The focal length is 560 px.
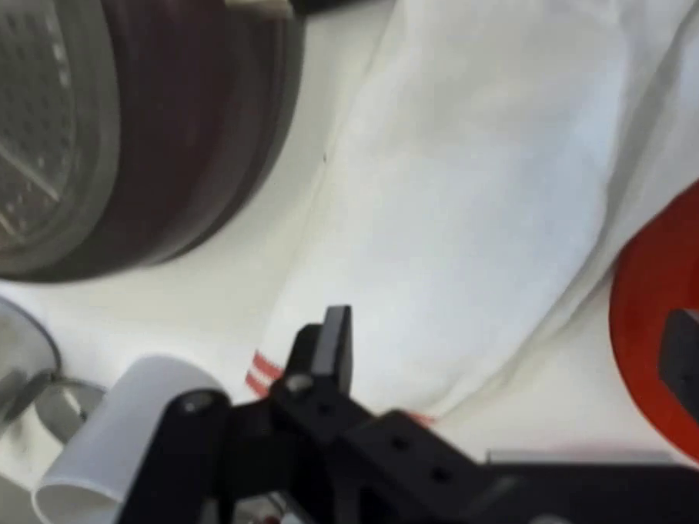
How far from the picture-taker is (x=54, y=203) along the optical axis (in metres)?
0.242

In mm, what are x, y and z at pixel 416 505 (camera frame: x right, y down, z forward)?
(10, 35, 81)

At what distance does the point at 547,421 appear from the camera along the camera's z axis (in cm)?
33.9

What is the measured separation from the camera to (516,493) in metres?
0.076

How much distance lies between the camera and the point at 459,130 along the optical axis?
241 mm

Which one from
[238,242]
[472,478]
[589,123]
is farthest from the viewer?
[238,242]

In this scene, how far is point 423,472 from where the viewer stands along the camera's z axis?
0.278 ft

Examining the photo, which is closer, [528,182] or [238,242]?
[528,182]

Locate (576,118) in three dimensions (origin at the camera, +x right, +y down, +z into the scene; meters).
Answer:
(0.094, -0.059, 0.226)

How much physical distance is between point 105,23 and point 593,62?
17.4 cm

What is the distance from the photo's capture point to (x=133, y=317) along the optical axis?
392 millimetres

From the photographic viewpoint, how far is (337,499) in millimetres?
101

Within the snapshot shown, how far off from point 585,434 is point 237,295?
23.1 centimetres

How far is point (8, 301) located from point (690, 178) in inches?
16.55

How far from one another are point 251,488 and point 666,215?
0.672 feet

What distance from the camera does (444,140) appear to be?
0.805 feet

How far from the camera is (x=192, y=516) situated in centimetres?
8.4

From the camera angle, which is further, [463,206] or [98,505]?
[98,505]

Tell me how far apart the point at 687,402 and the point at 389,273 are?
0.173 meters

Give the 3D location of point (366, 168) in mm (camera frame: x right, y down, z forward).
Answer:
(8, -43, 262)

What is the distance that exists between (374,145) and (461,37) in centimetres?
6.0

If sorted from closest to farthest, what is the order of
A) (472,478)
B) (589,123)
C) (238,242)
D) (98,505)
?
(472,478)
(589,123)
(238,242)
(98,505)
